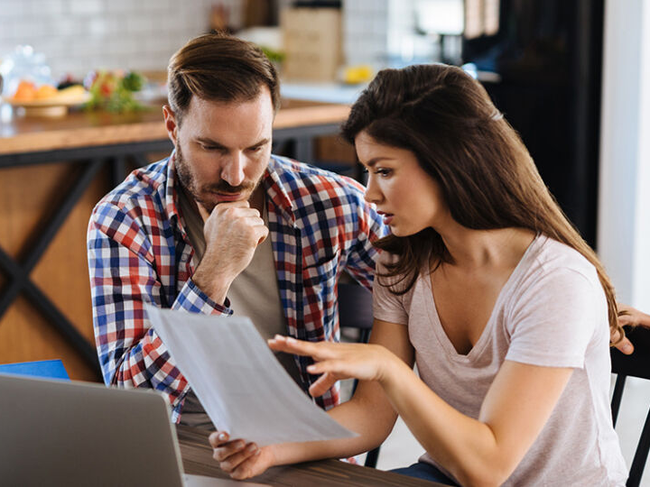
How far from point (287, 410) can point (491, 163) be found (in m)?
0.57

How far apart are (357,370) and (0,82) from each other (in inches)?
21.5

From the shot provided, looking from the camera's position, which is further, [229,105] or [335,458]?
[229,105]

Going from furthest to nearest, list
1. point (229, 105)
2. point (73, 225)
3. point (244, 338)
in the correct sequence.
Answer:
1. point (73, 225)
2. point (229, 105)
3. point (244, 338)

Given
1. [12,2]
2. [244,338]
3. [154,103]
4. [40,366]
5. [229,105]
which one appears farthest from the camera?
[12,2]

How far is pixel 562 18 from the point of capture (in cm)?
396

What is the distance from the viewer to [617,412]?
1.81m

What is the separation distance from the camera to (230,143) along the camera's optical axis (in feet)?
5.75

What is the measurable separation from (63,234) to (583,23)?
210 cm

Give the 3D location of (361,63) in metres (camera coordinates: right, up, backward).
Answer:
(0.22, 1.08, -6.10)

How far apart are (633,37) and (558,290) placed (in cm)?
262

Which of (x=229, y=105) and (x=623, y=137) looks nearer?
(x=229, y=105)

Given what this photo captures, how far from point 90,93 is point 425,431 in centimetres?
282

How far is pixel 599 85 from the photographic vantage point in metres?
4.00

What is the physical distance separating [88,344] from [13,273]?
39cm

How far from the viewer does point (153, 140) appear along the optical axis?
339 cm

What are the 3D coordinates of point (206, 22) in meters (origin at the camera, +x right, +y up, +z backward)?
(-0.78, 1.46, -6.68)

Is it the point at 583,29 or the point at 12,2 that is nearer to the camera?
the point at 583,29

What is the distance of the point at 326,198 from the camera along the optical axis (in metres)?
1.96

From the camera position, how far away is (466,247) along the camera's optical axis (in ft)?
5.27

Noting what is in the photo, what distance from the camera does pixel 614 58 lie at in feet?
12.8

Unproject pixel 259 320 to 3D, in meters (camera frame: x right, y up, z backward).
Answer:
(-0.13, -0.15, -1.95)

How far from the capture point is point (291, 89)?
19.0 ft
